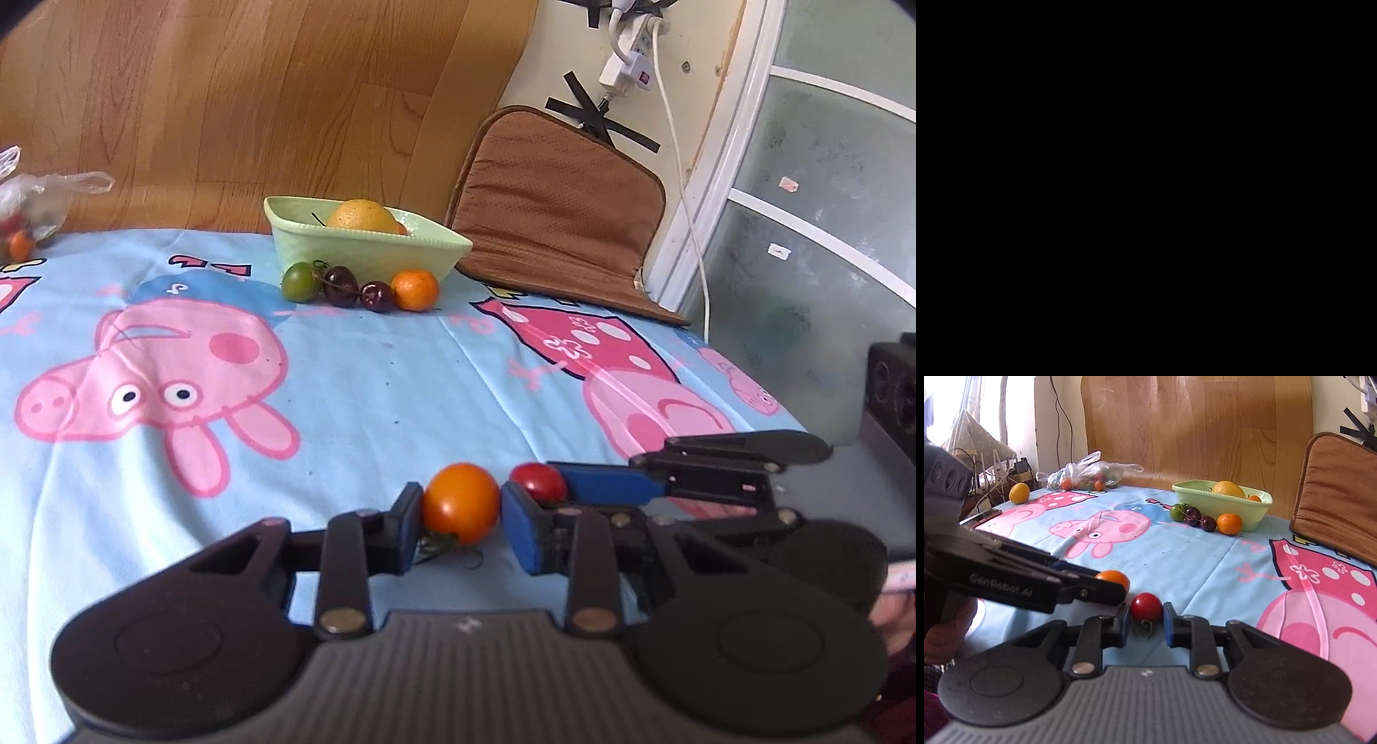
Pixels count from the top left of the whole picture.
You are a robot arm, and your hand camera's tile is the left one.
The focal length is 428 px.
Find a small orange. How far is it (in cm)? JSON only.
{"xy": [415, 289], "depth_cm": 31.5}
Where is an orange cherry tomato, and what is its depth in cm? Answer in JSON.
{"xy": [461, 502], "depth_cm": 14.4}
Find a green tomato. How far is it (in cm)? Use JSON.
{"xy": [299, 281], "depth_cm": 27.8}
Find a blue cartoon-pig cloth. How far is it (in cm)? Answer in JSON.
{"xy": [344, 389], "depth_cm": 22.0}
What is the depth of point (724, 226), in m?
0.620
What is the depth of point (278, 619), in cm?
5.5
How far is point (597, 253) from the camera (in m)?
0.650
